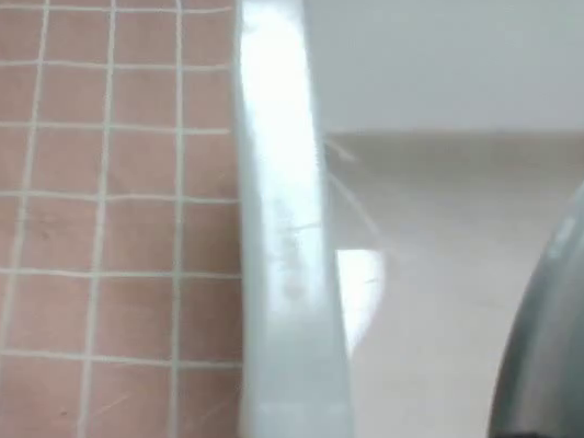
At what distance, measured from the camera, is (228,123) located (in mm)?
532

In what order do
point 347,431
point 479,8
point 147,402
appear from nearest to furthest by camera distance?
1. point 347,431
2. point 147,402
3. point 479,8

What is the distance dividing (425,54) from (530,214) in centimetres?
9.7

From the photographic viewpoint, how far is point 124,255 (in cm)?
46.8

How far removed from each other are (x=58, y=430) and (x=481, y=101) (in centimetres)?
28.5

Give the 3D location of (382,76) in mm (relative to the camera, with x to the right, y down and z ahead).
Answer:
(47, -74, 522)

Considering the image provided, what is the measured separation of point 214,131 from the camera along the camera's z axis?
0.53 metres

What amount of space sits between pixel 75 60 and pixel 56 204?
0.10 metres

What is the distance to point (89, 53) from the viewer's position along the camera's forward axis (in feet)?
1.83

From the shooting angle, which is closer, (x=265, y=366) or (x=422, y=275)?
(x=265, y=366)

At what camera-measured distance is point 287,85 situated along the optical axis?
1.214ft

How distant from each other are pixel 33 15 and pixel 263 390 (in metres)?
0.36

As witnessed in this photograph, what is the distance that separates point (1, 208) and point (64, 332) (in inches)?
3.24

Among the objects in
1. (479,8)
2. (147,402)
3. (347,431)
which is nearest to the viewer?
(347,431)

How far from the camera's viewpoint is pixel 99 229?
1.568 ft

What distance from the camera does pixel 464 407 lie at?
0.44 m

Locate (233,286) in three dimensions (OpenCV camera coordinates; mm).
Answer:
(-27, 32, 463)

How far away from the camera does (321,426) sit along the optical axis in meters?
0.28

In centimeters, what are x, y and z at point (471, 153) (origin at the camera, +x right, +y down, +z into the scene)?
(9.5, -3.4, 53.8)

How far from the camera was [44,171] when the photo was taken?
50.0 centimetres

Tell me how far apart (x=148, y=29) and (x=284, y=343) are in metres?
0.32

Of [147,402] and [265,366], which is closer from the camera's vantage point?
[265,366]

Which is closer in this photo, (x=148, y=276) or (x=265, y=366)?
(x=265, y=366)
